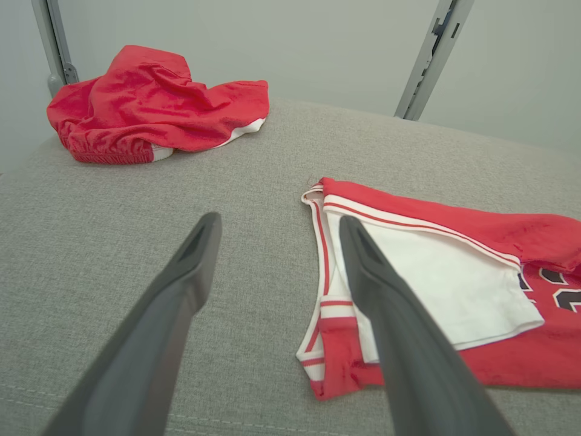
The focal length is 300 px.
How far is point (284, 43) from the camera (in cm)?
77.8
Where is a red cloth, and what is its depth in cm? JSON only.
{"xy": [138, 108], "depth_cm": 30.9}
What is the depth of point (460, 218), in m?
0.262
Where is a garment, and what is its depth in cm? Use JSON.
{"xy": [501, 271], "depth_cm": 22.1}
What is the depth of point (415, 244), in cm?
23.7
